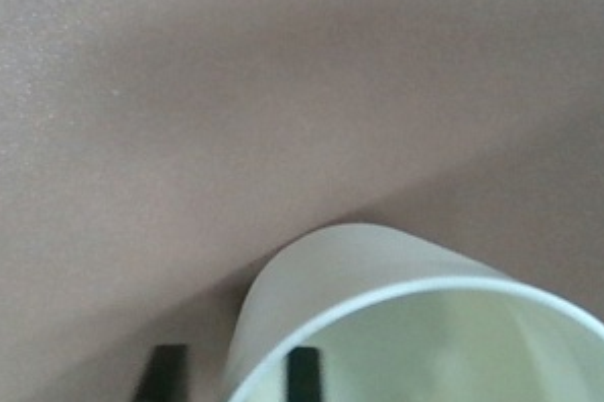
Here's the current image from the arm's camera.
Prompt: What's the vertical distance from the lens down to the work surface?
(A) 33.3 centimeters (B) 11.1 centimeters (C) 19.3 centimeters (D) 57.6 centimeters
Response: C

